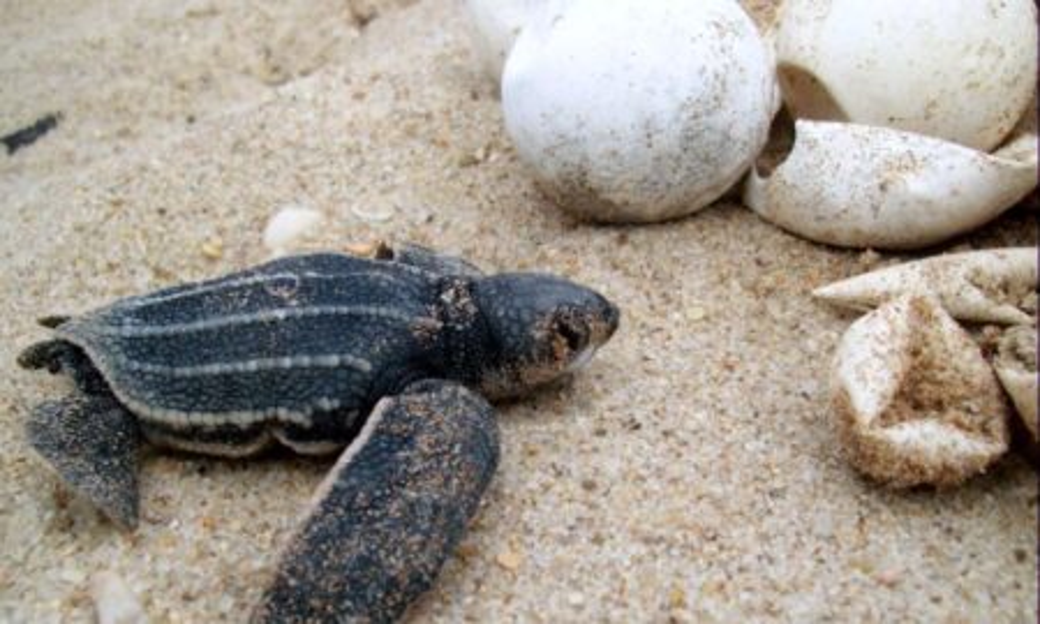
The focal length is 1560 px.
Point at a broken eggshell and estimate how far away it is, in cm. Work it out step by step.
Position in the image: (916, 396)
Endpoints: (872, 313), (960, 481)
Apparent size = sqrt((960 - 872)^2 + (481 - 313)^2) = 190 px
True size: about 3.2 cm
Distance from the camera = focal length * true size / apparent size = 1560 * 3.2 / 190 = 26.3 cm
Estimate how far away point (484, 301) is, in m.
0.294
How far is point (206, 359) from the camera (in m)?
0.280
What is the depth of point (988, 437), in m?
0.257
